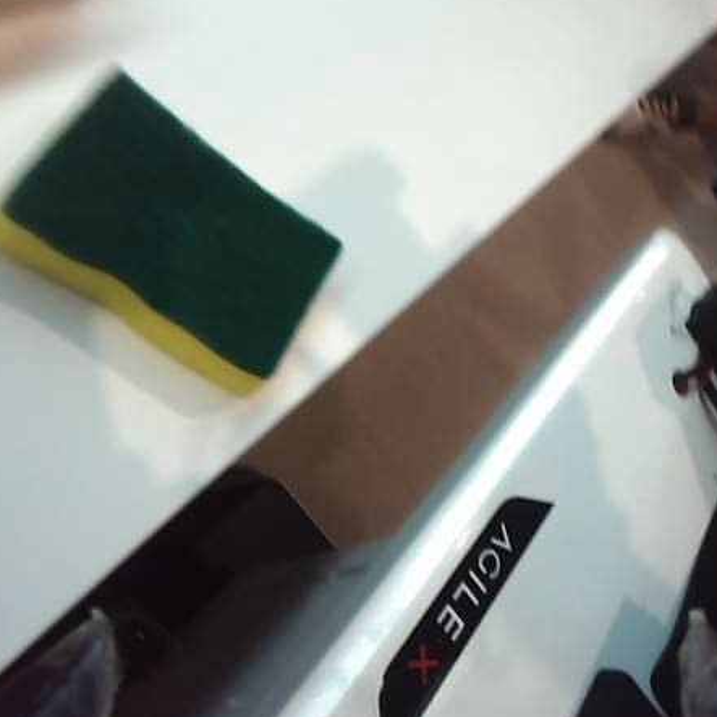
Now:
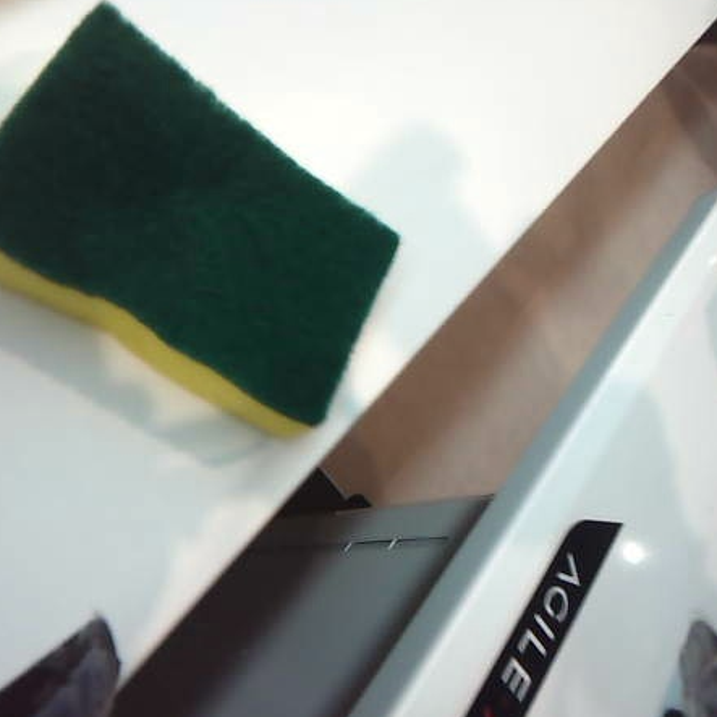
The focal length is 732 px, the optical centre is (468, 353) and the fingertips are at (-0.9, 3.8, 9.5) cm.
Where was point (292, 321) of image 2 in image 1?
[251, 298]
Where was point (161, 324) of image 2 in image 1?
[149, 293]
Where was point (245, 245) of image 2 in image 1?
[217, 243]
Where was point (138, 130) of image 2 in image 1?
[141, 159]
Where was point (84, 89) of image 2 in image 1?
[105, 130]
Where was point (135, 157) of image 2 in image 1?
[138, 178]
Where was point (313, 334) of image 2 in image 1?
[267, 310]
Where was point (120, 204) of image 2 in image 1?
[125, 208]
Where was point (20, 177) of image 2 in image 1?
[55, 186]
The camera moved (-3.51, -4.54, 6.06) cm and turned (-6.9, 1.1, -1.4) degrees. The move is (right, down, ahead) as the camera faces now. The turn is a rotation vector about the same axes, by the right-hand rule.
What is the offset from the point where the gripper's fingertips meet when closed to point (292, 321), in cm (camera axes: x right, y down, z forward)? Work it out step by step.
Match in image 1: (251, 298)
Lens distortion: small
Without the rotation = (251, 298) rotated by (6.9, -1.1, 1.4) degrees = (234, 202)
Shift in y = 202 - 321 = -119 px
Pixels from centre = 202 - 353 = -151 px
Depth = (focal length * move down - pixels from centre * move ahead) / shift = (732 * (-4.54) - (-151) * 6.06) / (-119) = (-3323.28 - (-915.06)) / (-119) = -2408.22 / (-119) = 20.2 cm
Right of the camera = (x - centre x) * depth / focal length = (292 - 468) * 20.2 / 732 = -4.9 cm
Down from the camera = (y - centre y) * depth / focal length = (321 - 353) * 20.2 / 732 = -0.9 cm
Offset = (right, down, depth) - fingertips = (-4.9, -0.9, 20.2) - (-0.9, 3.8, 9.5) = (-4.0, -4.7, 10.7) cm
Would closing now pinch that exact spot? no
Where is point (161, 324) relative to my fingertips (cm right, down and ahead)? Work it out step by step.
Match in image 1: (149, 293)
Lens distortion: small
Without the rotation = (149, 293) rotated by (6.9, -1.1, 1.4) degrees = (129, 194)
Shift in y = 194 - 324 = -130 px
Pixels from centre = 194 - 353 = -159 px
Depth = (focal length * move down - pixels from centre * move ahead) / shift = (732 * (-4.54) - (-159) * 6.06) / (-130) = (-3323.28 - (-963.54)) / (-130) = -2359.74 / (-130) = 18.2 cm
Right of the camera = (x - centre x) * depth / focal length = (161 - 468) * 18.2 / 732 = -7.6 cm
Down from the camera = (y - centre y) * depth / focal length = (324 - 353) * 18.2 / 732 = -0.7 cm
Offset = (right, down, depth) - fingertips = (-7.6, -0.7, 18.2) - (-0.9, 3.8, 9.5) = (-6.7, -4.5, 8.7) cm
Would closing now pinch that exact spot? no
